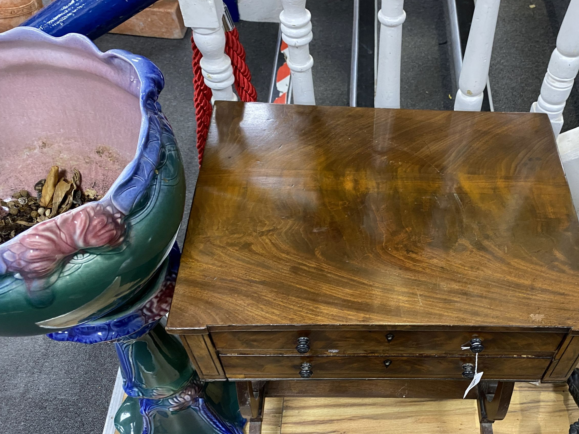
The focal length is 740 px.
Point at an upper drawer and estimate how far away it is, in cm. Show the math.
Position in the image: (385, 341)
Edge pixels: (214, 341), (560, 341)
Apparent span = 560 − 214 = 346 px
Actual span ≈ 49.5 cm
Depth = focal length × actual span ÷ apparent span = 740 × 49.5 ÷ 346 = 105.9 cm
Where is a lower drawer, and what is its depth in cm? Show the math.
Position in the image: (380, 366)
Edge pixels: (222, 364), (545, 369)
Apparent span = √((545 − 222)² + (369 − 364)²) = 323 px
Actual span ≈ 49.2 cm
Depth = focal length × actual span ÷ apparent span = 740 × 49.2 ÷ 323 = 112.7 cm
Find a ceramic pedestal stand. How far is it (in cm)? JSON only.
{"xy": [164, 387], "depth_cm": 134.6}
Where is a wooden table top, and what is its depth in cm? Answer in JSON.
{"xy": [381, 224], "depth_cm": 109.3}
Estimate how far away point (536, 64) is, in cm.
178.9
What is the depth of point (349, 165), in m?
1.16
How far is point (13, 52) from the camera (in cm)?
105.0
